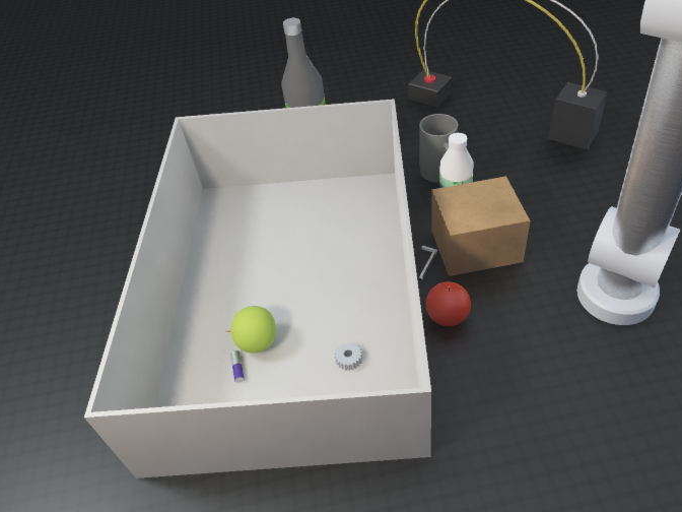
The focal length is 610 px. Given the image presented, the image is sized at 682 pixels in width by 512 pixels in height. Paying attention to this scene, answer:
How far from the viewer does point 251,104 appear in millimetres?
1442

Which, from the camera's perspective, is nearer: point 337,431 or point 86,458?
point 337,431

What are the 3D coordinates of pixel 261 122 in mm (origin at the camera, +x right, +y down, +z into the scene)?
(-146, -245, 1125)

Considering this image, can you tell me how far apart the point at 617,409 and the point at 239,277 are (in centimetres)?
63.4

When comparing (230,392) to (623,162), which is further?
(623,162)

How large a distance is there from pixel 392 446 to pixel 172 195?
22.28 inches

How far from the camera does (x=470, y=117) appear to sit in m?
1.322

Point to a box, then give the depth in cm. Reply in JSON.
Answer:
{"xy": [479, 226], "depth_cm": 95.5}

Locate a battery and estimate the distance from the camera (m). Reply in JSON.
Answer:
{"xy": [236, 366], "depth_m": 0.923}

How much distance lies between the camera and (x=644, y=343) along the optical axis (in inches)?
35.05

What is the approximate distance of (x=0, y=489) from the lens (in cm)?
84.9

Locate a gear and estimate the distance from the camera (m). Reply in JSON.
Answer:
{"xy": [349, 361], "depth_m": 0.906}

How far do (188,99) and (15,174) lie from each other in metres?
0.413

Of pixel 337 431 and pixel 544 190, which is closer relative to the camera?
pixel 337 431

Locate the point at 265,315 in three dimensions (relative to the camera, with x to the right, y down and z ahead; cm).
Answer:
(-11.3, 8.9, 92.1)

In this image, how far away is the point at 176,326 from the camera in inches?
39.58

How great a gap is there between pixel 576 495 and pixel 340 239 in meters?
0.567

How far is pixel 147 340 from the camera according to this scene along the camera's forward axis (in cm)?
89.9

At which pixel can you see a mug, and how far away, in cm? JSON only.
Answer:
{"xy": [434, 143], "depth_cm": 112.0}

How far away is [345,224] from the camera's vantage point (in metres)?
1.129

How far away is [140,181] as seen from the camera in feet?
4.207
